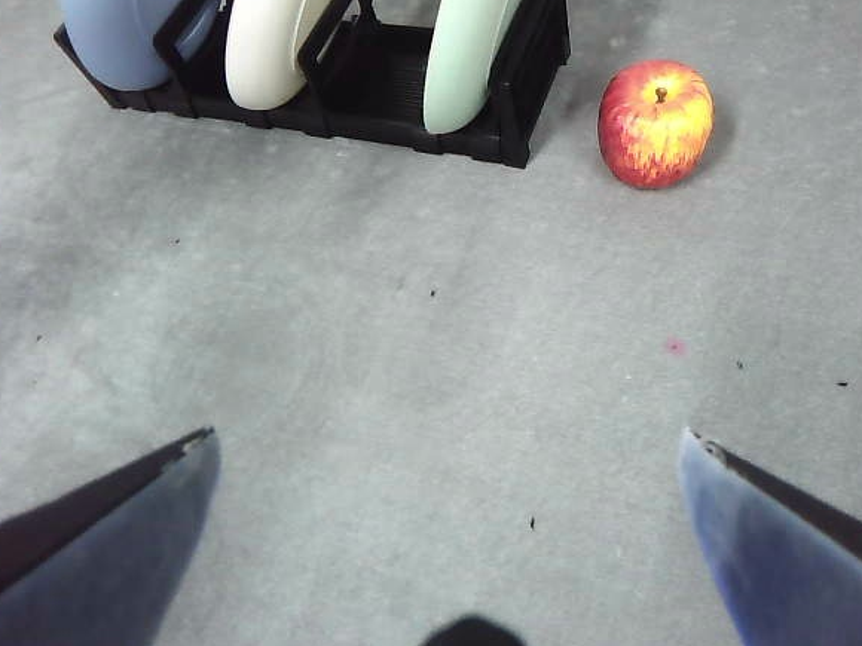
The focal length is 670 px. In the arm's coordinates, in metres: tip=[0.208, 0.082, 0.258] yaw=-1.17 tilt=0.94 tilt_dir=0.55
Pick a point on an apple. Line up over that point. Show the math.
Apple: pixel (657, 125)
Going straight down, the gripper lands at: (550, 624)
Gap right in the picture ~ 0.083 m
Gap up in the picture ~ 0.262 m
Picture right, in the arm's axes = (cos(yaw), sin(yaw)) = (cos(-1.17), sin(-1.17)) = (0.390, -0.921)
Picture up, in the arm's axes = (-sin(yaw), cos(yaw)) = (0.921, 0.390)
Move = gap right * picture right + gap up * picture up = 0.083 * (0.390, -0.921) + 0.262 * (0.921, 0.390) = (0.274, 0.026) m
Goal = tip + move = (0.208, 0.082) + (0.274, 0.026) = (0.482, 0.108) m
Distance to move = sqrt(0.274**2 + 0.026**2) = 0.275 m
Lined up before moving (within 0.02 m)? 0.275 >= 0.02, so no
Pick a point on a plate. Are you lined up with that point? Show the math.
Plate: pixel (274, 28)
Going straight down, the gripper lands at: (550, 624)
Gap right in the picture ~ -0.145 m
Gap up in the picture ~ 0.325 m
Picture right, in the arm's axes = (cos(yaw), sin(yaw)) = (cos(-1.17), sin(-1.17)) = (0.390, -0.921)
Picture up, in the arm's axes = (-sin(yaw), cos(yaw)) = (0.921, 0.390)
Move = gap right * picture right + gap up * picture up = -0.145 * (0.390, -0.921) + 0.325 * (0.921, 0.390) = (0.243, 0.260) m
Goal = tip + move = (0.208, 0.082) + (0.243, 0.260) = (0.451, 0.342) m
Distance to move = sqrt(0.243**2 + 0.260**2) = 0.356 m
Lined up (within 0.02 m)? 0.356 >= 0.02, so no
